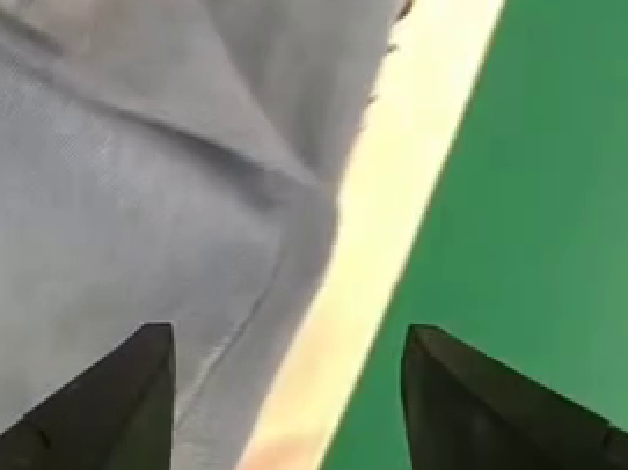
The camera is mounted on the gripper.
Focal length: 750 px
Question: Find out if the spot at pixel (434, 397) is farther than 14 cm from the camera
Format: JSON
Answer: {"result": false}

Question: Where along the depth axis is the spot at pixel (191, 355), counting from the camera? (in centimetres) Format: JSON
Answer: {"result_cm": 19.9}

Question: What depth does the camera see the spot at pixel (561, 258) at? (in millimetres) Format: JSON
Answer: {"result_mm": 249}

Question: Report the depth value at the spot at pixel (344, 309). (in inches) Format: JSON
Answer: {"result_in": 8.9}

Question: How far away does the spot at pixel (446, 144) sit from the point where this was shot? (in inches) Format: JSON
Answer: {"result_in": 9.4}

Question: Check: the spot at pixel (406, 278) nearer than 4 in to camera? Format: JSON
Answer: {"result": false}

